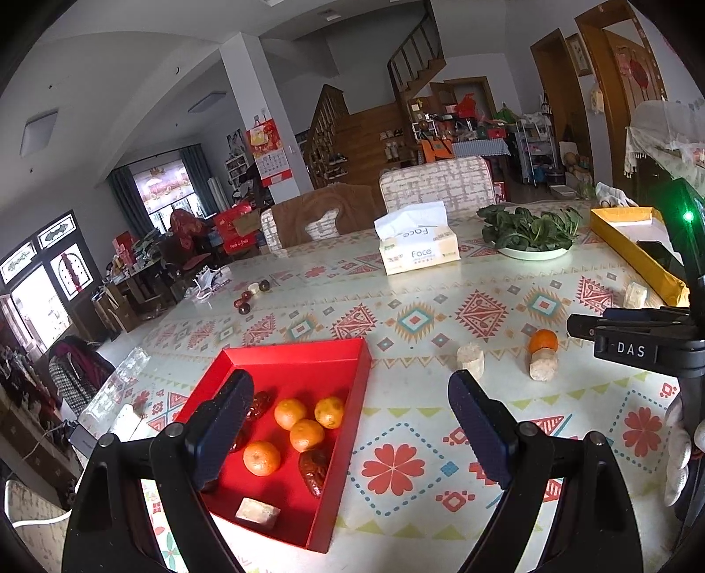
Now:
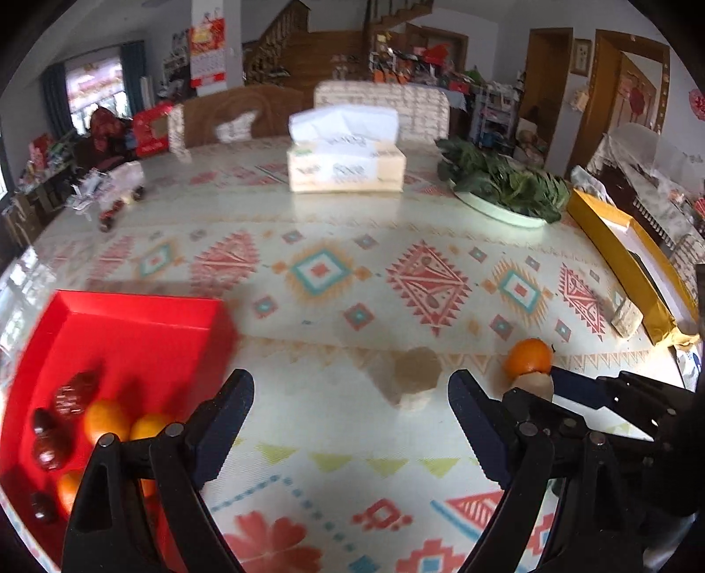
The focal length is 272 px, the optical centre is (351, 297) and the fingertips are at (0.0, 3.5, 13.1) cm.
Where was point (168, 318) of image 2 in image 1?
[327, 356]
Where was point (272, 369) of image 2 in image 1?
[394, 373]
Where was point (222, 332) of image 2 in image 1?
[366, 358]
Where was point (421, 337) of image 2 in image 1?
[476, 344]
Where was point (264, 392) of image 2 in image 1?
[391, 384]
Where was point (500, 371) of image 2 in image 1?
[527, 353]
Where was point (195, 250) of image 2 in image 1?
[329, 320]
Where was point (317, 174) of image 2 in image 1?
[401, 260]
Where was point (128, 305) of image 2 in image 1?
[296, 351]
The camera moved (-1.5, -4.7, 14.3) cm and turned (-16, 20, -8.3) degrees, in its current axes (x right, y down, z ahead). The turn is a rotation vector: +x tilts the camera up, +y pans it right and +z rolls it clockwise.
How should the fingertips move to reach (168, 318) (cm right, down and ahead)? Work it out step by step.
In image 1: (327, 356)
Lens distortion: too large to triangulate
Depth by eye ≈ 16.9 cm
Right of the camera ≈ -13.6 cm
Down from the camera ≈ 1.6 cm
From the fingertips = (right, down, depth) − fingertips = (-13.6, 1.6, 16.9) − (0.0, 3.5, 13.1) = (-13.6, -1.9, 3.8) cm
Would closing now pinch that exact spot? no
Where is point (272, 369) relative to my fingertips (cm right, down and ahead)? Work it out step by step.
In image 1: (394, 373)
Lens distortion: small
With the camera's turn undone = (394, 373) rotated by (16, -20, 8.3) degrees = (292, 293)
Disparity in y = 293 − 369 = -76 px
Pixels from centre = 293 − 297 = -4 px
Depth = (focal length × move down − pixels from centre × move ahead) / disparity = (272 × (-4.7) − (-4) × 14.3) / (-76) = (-1278.4 − (-57.2)) / (-76) = -1221.2 / (-76) = 16.1 cm
Right of the camera ≈ -5.0 cm
Down from the camera ≈ 4.5 cm
From the fingertips = (right, down, depth) − fingertips = (-5.0, 4.5, 16.1) − (0.0, 3.5, 13.1) = (-5.0, 1.0, 3.0) cm
Would closing now pinch that exact spot? no
